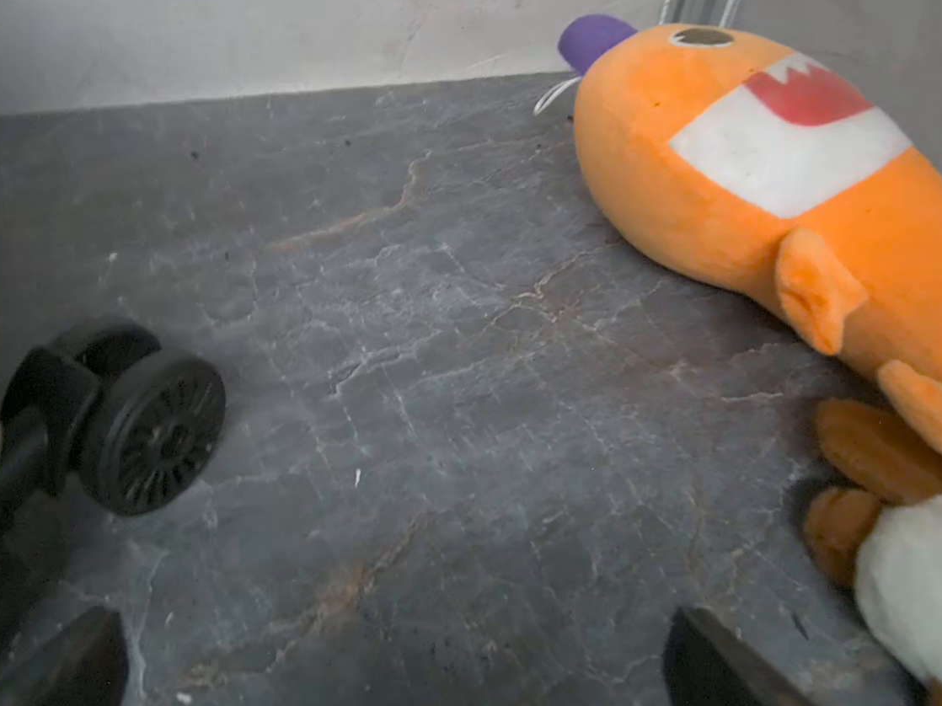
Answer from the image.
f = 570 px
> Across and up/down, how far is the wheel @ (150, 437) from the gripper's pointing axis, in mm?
To center the wheel @ (150, 437) on the tool axis, the gripper moves 79 mm to the left and 22 mm down.
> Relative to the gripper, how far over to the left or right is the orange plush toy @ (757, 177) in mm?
About 128 mm to the right.
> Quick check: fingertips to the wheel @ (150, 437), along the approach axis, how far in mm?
75 mm along the approach axis.
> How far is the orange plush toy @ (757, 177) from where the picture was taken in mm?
About 208 mm.
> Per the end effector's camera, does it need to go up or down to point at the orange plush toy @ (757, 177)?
Go up to aim at the orange plush toy @ (757, 177).
